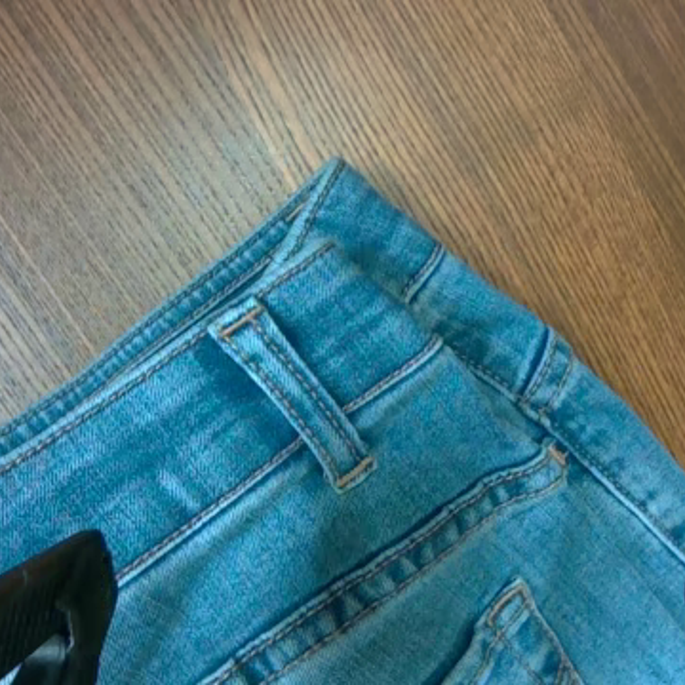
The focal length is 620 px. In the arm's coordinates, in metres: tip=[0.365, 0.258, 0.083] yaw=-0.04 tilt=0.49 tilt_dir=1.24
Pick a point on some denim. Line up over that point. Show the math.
Denim: at (394, 510)
Where the gripper would land: (356, 456)
Offset right in the image ≈ 0.010 m
Offset up in the image ≈ -0.014 m
Image right, in the arm's axes = (cos(yaw), sin(yaw)) = (cos(-0.04), sin(-0.04)) = (0.999, -0.040)
Image up, in the arm's axes = (-sin(yaw), cos(yaw)) = (0.040, 0.999)
Move = offset right · image right + offset up · image up = 0.010 · (0.999, -0.040) + (-0.014) · (0.040, 0.999) = (0.009, -0.014) m
Goal = tip + move = (0.365, 0.258) + (0.009, -0.014) = (0.374, 0.244) m
Length of the move = √(0.009² + (-0.014)²) = 0.017 m
Lined up to begin with (within 0.02 m)? 0.017 < 0.02, so yes
